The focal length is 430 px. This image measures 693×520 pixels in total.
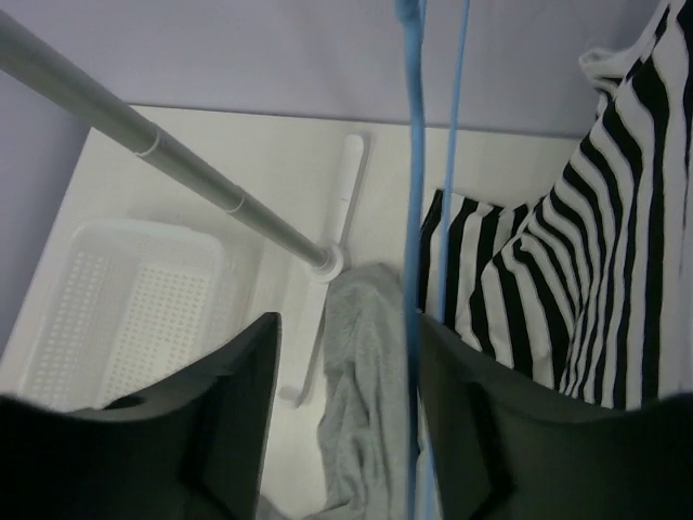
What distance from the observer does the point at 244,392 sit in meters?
0.092

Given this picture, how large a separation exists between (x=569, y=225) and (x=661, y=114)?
6.76 inches

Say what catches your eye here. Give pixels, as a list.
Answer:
- blue hanger [409,217]

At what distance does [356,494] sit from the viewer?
1.548 ft

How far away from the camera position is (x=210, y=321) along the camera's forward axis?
0.499 metres

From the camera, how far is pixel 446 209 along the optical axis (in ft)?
1.757

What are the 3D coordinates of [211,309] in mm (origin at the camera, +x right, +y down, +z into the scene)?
(-162, 52, 494)

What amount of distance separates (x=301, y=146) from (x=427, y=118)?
189 mm

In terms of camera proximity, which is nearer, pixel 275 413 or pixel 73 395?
pixel 275 413

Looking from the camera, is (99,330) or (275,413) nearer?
(275,413)

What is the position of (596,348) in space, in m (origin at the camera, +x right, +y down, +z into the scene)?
(0.158, 0.054, 0.270)

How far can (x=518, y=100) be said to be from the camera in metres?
0.476

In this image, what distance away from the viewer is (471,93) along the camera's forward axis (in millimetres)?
486

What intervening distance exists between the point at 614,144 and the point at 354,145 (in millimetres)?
379

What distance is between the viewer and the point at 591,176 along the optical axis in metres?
0.294

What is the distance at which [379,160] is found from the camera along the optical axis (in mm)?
589

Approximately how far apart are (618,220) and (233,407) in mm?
260
